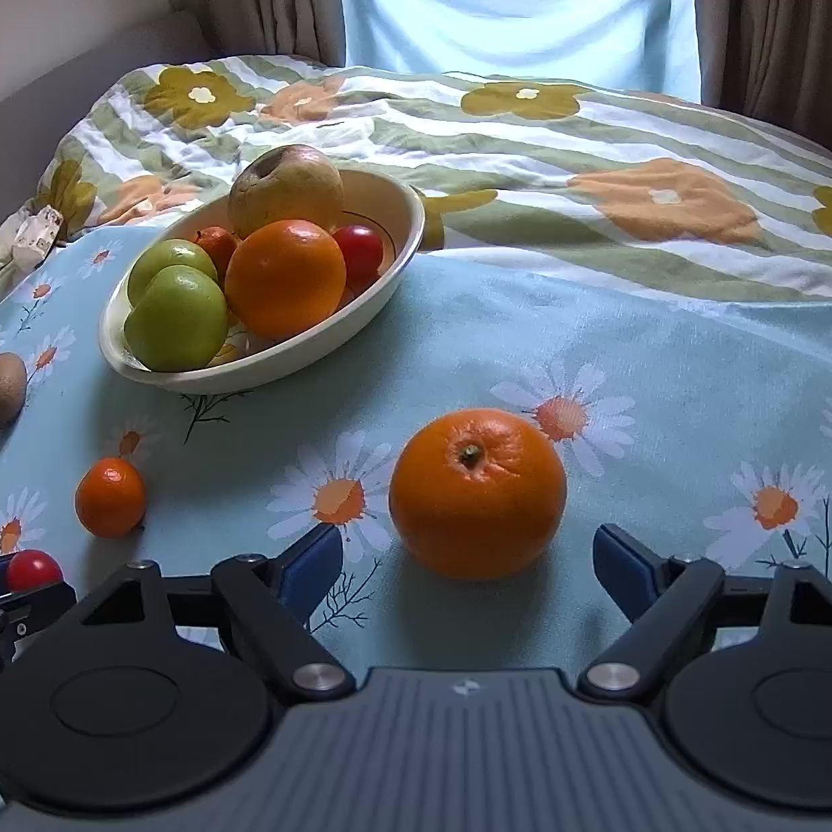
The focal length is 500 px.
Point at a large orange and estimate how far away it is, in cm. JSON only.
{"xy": [478, 492], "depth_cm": 14.0}
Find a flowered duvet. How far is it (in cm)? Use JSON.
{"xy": [592, 148], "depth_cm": 74.8}
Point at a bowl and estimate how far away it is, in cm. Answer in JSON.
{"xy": [391, 222], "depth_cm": 27.6}
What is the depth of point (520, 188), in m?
0.682
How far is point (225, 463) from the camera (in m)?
0.205
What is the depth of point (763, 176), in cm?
69.1
